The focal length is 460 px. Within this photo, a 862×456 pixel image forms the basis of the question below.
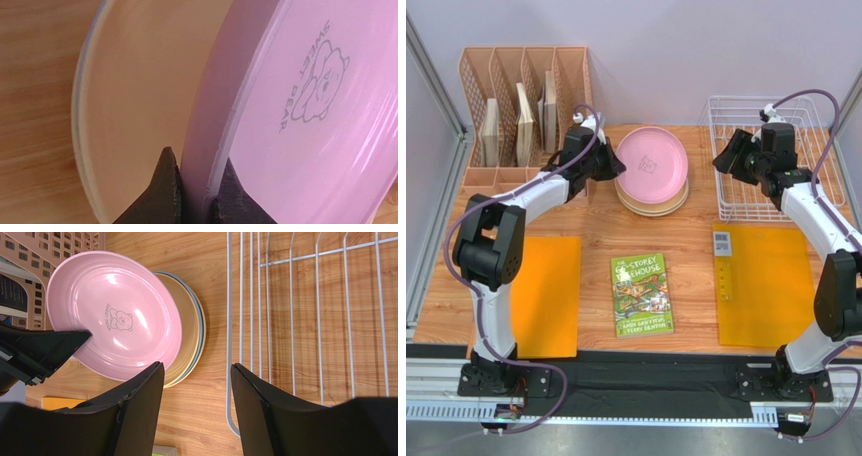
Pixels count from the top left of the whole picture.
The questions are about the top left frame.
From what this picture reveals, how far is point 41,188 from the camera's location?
0.227 m

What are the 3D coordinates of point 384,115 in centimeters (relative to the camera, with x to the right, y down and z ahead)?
(9.2, 0.2, 22.5)

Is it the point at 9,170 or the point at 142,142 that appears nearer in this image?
the point at 9,170

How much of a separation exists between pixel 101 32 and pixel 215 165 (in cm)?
11.3

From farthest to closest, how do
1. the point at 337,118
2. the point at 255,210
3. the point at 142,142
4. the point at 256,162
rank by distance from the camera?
the point at 142,142 → the point at 337,118 → the point at 256,162 → the point at 255,210

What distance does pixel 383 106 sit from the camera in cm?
22.3

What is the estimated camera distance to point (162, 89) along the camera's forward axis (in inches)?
10.21

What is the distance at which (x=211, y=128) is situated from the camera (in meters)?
0.102

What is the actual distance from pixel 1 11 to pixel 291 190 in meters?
0.163

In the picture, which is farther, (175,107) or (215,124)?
(175,107)

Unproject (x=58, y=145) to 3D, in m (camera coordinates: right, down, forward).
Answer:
(-0.072, 0.017, 0.232)

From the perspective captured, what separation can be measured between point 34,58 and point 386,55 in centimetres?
17.1

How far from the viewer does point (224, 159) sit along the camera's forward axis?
10.2 cm

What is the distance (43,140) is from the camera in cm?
22.9

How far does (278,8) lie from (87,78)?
0.117 metres

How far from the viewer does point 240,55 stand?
3.83 inches

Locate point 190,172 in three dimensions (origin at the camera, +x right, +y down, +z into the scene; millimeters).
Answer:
(-2, 14, 109)

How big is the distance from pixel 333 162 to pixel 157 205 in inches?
5.36

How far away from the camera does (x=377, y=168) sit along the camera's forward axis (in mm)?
231

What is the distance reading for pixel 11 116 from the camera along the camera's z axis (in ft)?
0.729

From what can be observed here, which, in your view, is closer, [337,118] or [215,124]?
[215,124]

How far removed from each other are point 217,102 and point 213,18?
0.606ft

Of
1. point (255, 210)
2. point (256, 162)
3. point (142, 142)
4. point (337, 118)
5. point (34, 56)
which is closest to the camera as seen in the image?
point (255, 210)
